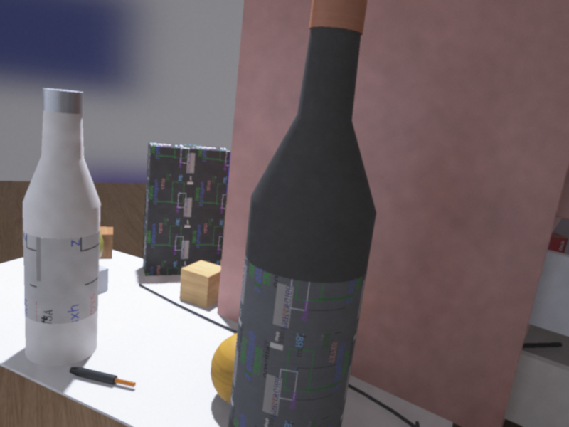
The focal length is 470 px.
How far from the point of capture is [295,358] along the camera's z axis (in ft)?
0.880

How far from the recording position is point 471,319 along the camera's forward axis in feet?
1.228

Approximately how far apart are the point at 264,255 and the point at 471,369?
0.731 ft

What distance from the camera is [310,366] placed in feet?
0.888

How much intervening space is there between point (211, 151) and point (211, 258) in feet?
0.481

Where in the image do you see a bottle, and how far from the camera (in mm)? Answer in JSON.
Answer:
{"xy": [307, 245], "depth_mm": 253}

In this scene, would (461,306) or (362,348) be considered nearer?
(461,306)

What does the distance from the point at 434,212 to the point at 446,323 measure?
92 millimetres

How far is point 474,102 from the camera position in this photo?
0.352 metres

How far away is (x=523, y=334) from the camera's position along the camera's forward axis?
0.354 meters

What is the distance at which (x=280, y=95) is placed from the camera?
45.0 cm

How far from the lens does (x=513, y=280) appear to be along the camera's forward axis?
13.89 inches

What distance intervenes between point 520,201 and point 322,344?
0.187m

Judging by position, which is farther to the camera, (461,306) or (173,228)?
(173,228)

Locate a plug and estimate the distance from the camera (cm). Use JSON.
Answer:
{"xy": [99, 376], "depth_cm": 39.0}

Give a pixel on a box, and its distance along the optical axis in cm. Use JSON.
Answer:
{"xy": [183, 206], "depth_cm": 61.1}

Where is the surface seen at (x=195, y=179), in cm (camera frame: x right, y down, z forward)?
(-11.4, -4.3, 60.8)

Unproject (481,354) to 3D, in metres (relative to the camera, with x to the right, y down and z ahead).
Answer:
(0.156, 0.111, 0.373)

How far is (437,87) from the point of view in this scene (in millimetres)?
366

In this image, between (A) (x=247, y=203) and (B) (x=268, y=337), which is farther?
(A) (x=247, y=203)
